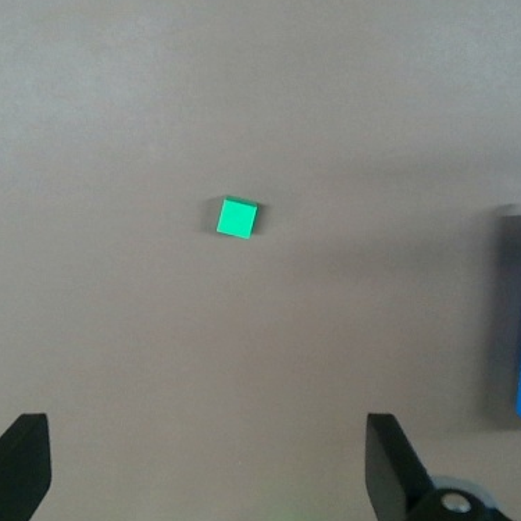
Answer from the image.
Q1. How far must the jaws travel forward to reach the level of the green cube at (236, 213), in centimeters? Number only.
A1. 41.1

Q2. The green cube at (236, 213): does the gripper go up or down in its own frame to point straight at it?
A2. up

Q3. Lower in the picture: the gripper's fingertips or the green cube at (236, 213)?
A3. the gripper's fingertips

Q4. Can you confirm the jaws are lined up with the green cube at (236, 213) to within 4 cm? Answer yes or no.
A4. no

